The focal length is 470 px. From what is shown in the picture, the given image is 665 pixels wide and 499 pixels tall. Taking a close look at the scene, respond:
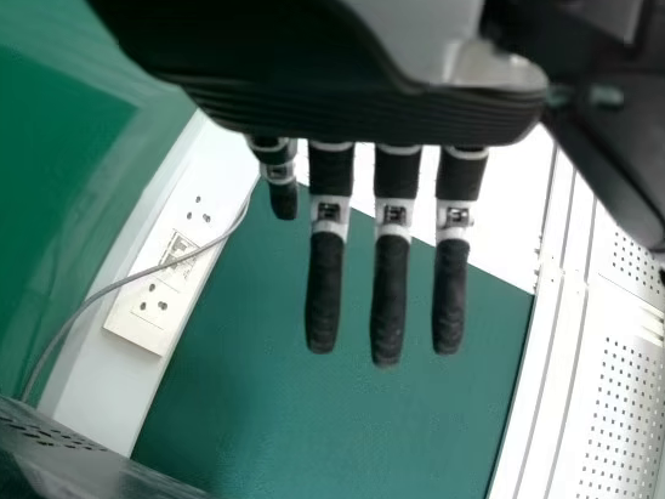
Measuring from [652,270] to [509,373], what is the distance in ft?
1.13

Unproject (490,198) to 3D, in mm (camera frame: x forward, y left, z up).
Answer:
(617, -215, 70)

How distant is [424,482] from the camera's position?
479 mm

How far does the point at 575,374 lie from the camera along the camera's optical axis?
0.56 metres

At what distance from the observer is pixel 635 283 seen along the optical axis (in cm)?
63.8

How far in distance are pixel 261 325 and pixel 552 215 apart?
17.47 inches

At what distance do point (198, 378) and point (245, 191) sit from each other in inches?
8.08

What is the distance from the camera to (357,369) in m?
0.50

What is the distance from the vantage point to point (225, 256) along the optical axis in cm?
49.1

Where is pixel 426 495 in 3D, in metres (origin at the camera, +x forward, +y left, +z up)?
(0.475, -0.102, -0.275)

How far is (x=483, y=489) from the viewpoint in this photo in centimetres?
49.0

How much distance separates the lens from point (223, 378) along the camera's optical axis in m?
0.46

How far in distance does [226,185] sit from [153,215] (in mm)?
91

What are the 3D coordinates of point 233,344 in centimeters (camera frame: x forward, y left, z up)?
(47.2, 10.1, -9.7)

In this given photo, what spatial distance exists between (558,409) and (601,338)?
0.429 ft

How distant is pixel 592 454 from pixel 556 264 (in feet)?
0.88

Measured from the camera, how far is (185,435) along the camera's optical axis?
43.0 centimetres

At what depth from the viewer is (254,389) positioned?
0.46 m
